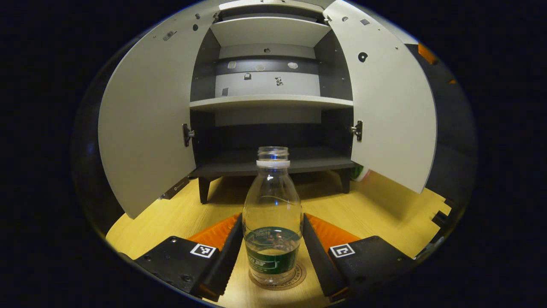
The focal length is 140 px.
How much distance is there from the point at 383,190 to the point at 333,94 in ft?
1.53

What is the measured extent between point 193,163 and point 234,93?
398mm

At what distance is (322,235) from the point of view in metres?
0.09

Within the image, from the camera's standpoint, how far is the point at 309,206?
35.6 cm

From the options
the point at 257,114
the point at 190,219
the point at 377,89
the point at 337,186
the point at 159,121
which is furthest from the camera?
the point at 257,114

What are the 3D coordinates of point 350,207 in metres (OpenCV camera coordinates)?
(0.225, 0.170, 0.324)

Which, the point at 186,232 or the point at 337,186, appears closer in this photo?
the point at 186,232

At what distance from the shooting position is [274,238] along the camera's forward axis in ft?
0.30

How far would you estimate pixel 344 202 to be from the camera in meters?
0.35

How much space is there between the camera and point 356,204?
1.091 ft

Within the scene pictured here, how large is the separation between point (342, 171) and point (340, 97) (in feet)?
0.97

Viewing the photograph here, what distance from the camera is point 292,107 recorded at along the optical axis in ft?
1.52

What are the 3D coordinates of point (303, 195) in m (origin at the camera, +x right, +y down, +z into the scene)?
(0.098, 0.143, 0.416)

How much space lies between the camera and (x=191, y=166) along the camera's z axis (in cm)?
29.8

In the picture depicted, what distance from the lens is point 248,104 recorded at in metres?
0.36

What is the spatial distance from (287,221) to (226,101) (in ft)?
0.99

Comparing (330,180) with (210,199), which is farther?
(330,180)

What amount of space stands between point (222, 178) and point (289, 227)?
0.50m

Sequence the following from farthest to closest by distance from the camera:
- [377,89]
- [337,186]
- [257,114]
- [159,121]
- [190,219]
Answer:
[257,114]
[337,186]
[190,219]
[377,89]
[159,121]

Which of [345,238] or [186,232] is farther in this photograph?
[186,232]

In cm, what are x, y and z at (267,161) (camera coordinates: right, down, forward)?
(-0.4, 0.5, 10.8)

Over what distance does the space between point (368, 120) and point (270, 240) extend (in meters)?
0.35

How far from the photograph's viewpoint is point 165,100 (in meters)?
0.17
